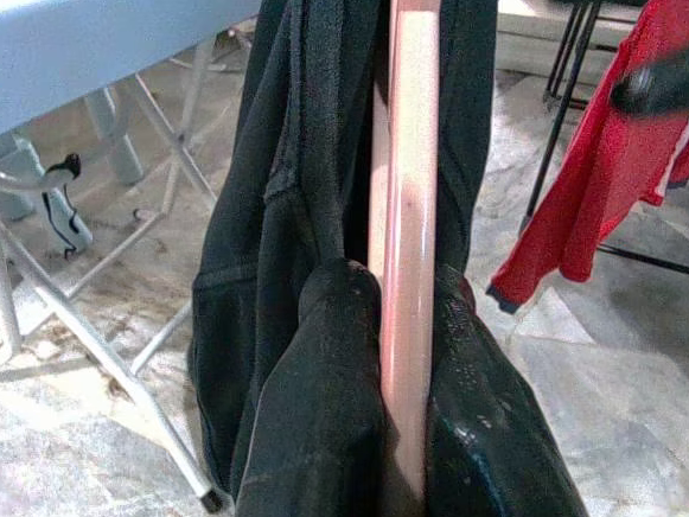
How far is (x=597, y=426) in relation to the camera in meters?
0.858

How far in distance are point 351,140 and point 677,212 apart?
4.916 feet

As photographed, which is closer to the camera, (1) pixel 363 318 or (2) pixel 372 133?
(1) pixel 363 318

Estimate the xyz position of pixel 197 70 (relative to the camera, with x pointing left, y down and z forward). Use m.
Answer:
(0.230, -0.293, 0.752)

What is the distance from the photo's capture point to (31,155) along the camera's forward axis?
0.953 metres

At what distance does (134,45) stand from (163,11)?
2.2cm

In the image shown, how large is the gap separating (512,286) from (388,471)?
0.684 meters

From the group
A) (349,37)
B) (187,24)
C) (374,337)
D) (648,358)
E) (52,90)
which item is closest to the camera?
(374,337)

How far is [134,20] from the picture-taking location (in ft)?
0.657

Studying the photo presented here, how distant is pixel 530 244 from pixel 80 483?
770 millimetres

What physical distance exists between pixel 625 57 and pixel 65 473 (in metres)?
1.019

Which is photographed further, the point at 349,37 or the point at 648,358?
the point at 648,358

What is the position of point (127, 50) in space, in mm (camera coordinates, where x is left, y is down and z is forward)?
(92, -88, 204)

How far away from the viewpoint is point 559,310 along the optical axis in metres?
1.049

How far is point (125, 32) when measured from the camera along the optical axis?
198 millimetres

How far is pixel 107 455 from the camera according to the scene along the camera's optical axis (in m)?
0.778

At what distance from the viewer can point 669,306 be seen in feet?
3.506

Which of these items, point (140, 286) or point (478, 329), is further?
point (140, 286)

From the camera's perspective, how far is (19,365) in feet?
2.899

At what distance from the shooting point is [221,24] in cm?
26.2

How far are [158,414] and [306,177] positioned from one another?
73.1 cm

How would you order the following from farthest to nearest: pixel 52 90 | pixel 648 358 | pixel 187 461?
pixel 648 358
pixel 187 461
pixel 52 90

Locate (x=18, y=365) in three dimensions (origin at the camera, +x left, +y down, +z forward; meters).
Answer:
(0.598, 0.197, 0.884)
